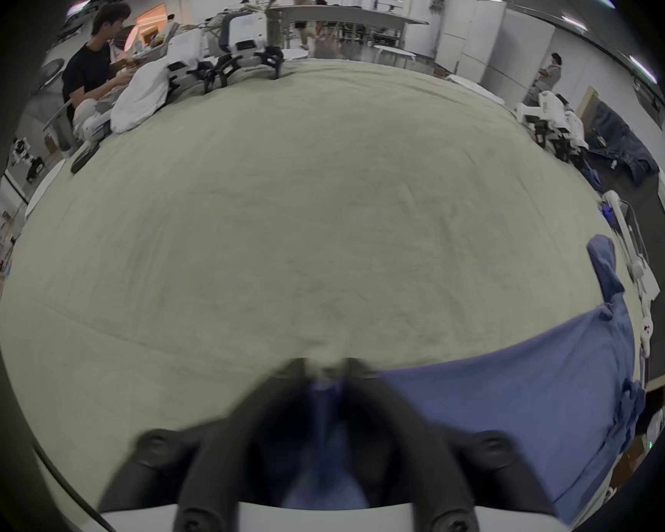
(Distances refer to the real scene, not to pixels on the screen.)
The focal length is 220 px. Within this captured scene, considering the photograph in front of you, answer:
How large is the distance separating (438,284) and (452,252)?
33 millimetres

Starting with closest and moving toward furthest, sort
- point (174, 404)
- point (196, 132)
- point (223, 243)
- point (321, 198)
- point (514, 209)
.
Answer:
1. point (174, 404)
2. point (223, 243)
3. point (321, 198)
4. point (514, 209)
5. point (196, 132)

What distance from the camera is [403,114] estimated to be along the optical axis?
26.3 centimetres

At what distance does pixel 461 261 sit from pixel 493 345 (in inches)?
2.62

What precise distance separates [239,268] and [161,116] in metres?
0.433

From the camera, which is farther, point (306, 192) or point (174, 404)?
point (306, 192)

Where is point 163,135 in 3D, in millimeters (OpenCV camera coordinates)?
(-259, -203, 226)

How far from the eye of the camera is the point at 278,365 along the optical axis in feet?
0.355

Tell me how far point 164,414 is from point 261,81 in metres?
0.546

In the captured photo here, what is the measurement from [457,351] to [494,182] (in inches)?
8.52

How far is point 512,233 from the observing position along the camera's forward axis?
169mm

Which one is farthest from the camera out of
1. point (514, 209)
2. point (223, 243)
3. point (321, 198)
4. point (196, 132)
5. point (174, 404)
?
point (196, 132)

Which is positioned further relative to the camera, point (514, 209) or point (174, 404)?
point (514, 209)

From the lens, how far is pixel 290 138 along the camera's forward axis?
208 millimetres

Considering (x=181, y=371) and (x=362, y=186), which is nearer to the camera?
(x=181, y=371)

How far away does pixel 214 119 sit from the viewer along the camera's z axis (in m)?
0.239

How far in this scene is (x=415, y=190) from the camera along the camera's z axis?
179 mm

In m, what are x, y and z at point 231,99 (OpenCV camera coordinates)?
(-0.176, -0.295, 0.281)

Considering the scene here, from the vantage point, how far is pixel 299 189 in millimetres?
170

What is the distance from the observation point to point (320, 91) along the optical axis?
0.296 meters

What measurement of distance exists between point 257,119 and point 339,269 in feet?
0.795

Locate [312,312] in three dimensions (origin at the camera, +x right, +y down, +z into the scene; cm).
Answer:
(-1.2, 2.7, 12.4)

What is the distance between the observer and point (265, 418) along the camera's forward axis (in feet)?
0.196
